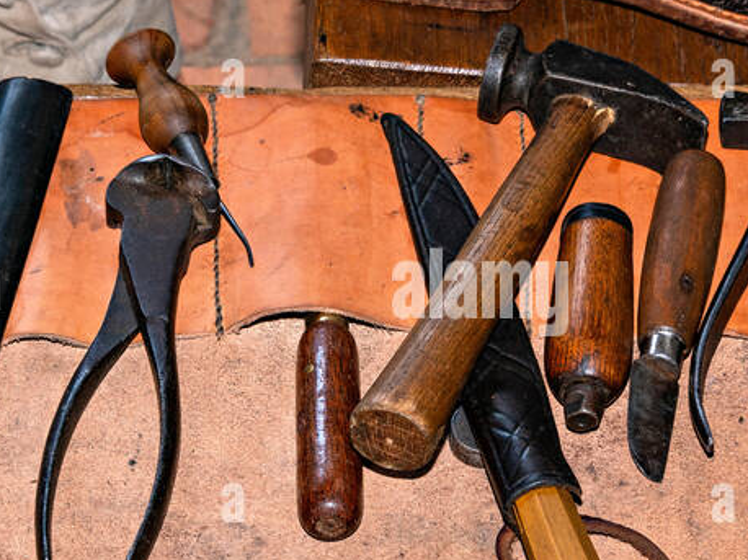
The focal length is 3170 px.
depth of the hammer with wooden handle seen at (515, 224)
(in centimetres) Digits only.
112.2
